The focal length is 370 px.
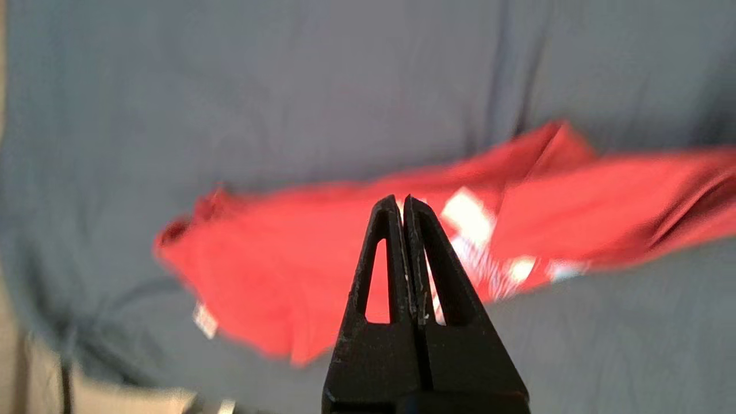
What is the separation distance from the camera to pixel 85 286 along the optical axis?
41.8cm

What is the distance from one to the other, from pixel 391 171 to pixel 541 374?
23.0cm

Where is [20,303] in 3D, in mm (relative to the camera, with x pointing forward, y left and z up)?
(433, 410, -112)

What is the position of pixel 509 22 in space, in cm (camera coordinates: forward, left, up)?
(31.1, -12.1, 15.9)

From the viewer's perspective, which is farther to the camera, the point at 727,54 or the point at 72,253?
the point at 72,253

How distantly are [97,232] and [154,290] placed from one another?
3.76 inches

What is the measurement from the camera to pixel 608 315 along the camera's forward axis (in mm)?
320

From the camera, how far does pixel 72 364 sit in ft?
1.424

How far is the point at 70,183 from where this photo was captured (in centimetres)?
41.2

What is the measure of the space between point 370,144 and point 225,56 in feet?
0.563

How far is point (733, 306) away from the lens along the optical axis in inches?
11.89

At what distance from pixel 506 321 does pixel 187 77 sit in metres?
0.392

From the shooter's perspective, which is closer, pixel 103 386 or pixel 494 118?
pixel 494 118

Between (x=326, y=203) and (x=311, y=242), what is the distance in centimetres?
4.0

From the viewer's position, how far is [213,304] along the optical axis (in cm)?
36.1

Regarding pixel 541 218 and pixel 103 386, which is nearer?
pixel 541 218

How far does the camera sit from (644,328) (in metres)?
0.317

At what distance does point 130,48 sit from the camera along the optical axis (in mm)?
386

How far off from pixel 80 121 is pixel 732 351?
0.670m

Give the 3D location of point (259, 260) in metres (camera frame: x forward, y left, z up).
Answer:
(0.361, 0.107, -0.051)

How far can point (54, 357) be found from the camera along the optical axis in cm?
43.9
